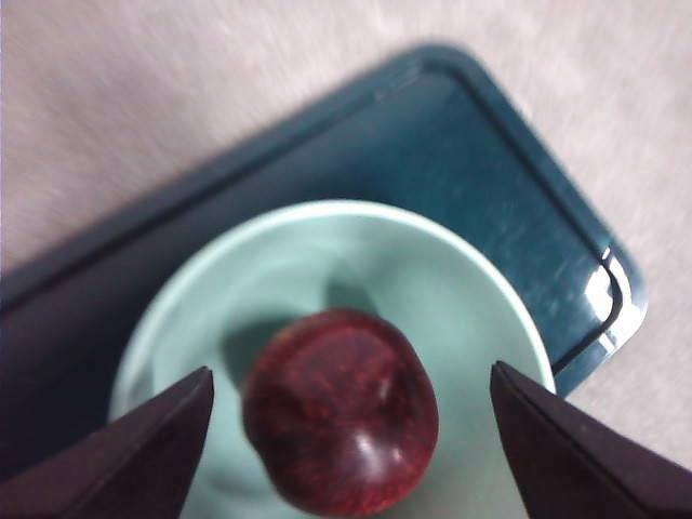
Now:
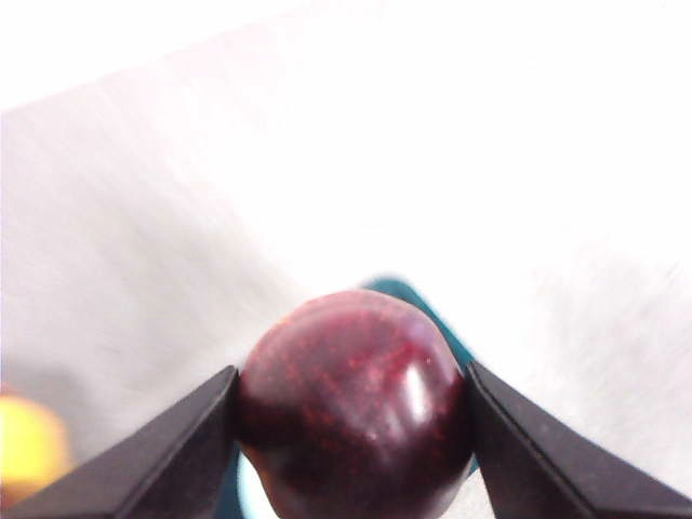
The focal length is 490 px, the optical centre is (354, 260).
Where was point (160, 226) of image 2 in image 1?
out of view
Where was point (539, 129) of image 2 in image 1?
out of view
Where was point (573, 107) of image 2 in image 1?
out of view
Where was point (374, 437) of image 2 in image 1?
moved
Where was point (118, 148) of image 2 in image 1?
out of view
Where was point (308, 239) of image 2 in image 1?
out of view
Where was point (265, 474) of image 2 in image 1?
on the gripper
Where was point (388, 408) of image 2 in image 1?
moved
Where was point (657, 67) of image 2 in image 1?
out of view
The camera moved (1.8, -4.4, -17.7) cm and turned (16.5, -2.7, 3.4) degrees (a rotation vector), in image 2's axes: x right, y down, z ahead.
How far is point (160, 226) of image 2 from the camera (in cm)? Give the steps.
Match in image 1: out of view, so can't triangulate
Depth by eye ≈ 42.3 cm
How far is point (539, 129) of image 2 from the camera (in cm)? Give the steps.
Match in image 1: out of view, so can't triangulate
Depth by eye ≈ 54.3 cm
